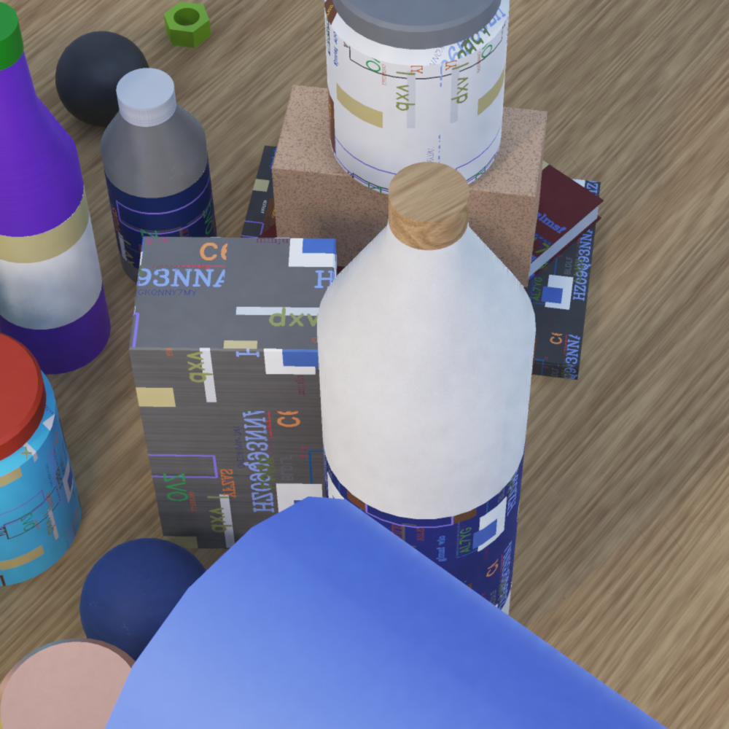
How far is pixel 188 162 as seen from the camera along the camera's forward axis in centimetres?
100.7

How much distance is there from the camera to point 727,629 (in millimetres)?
941

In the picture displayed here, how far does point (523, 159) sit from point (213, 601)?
0.577 m

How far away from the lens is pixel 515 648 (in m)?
0.456

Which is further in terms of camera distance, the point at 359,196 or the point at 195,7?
the point at 195,7

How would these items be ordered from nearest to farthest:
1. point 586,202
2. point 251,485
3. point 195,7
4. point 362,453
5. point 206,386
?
point 362,453 → point 206,386 → point 251,485 → point 586,202 → point 195,7

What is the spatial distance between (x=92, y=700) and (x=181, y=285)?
192mm

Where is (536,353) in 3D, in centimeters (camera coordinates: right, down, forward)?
(9.4, -0.6, 103.2)

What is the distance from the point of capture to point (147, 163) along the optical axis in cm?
99.9

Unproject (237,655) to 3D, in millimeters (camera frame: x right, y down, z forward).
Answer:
(-30, 69, 448)

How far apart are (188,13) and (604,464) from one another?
41.4 cm

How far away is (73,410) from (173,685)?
0.590 meters

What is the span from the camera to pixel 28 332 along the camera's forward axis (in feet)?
3.325

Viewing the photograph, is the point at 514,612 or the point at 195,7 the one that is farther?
the point at 195,7

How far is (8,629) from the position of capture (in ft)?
3.106

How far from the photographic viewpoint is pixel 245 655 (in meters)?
0.447

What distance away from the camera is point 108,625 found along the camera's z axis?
0.888m
